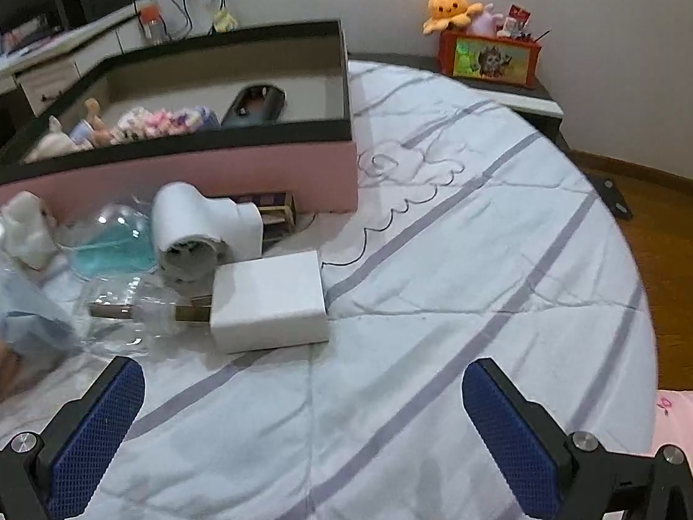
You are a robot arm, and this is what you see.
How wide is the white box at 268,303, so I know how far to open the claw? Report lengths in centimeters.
Around 4.9 cm across.
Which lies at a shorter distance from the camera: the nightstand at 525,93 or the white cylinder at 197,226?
The white cylinder is closer.
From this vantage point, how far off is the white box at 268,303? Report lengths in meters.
0.160 m.
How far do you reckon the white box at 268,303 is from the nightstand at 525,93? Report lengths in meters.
Best guess: 1.223 m.
